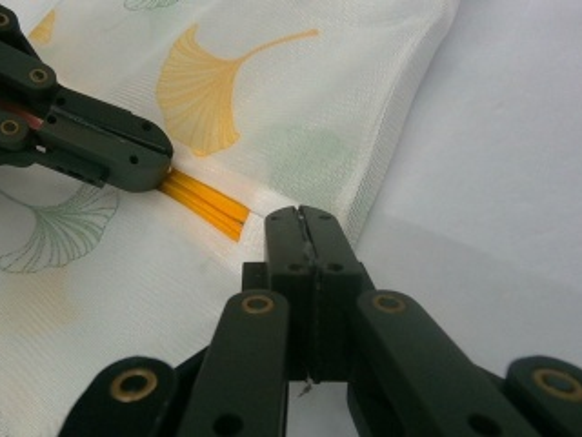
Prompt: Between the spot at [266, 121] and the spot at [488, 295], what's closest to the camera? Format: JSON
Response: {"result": "spot at [488, 295]"}

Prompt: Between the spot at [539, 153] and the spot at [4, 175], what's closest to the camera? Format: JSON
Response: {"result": "spot at [539, 153]"}

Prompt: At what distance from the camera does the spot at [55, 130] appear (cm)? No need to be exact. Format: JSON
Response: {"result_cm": 12}

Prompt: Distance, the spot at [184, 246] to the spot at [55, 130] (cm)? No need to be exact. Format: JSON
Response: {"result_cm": 5}

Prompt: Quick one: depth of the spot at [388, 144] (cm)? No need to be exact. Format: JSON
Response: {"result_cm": 12}

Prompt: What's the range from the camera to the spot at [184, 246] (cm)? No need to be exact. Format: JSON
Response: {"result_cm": 13}

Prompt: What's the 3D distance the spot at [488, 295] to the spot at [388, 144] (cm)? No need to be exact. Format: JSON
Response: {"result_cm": 5}

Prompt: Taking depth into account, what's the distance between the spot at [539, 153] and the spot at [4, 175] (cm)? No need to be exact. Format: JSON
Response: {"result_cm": 22}

